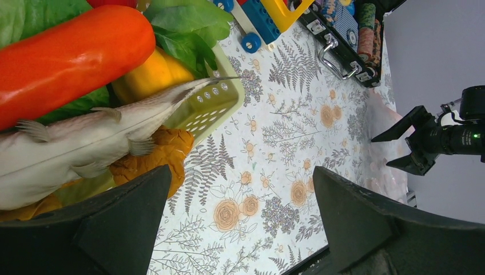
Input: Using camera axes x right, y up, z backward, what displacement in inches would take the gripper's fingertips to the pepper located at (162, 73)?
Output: (-2.6, 2.9, -2.2)
